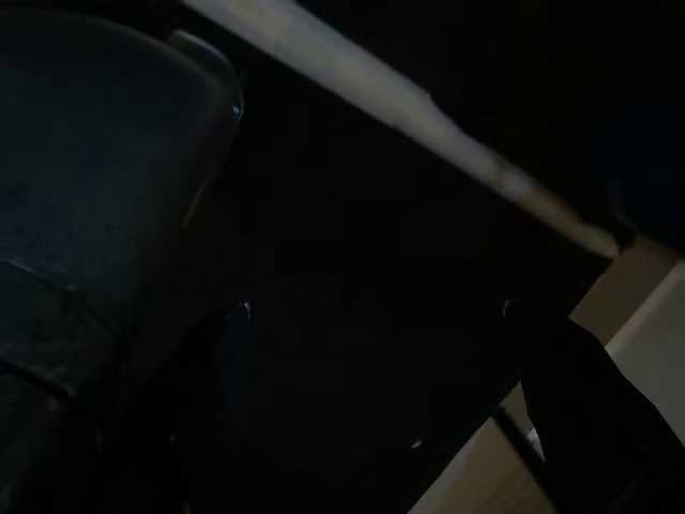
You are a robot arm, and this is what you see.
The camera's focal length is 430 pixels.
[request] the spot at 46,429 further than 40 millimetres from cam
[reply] yes
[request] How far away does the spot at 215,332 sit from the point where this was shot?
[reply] 9.3 centimetres from the camera.
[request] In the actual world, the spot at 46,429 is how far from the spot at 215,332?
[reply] roughly 4.6 centimetres
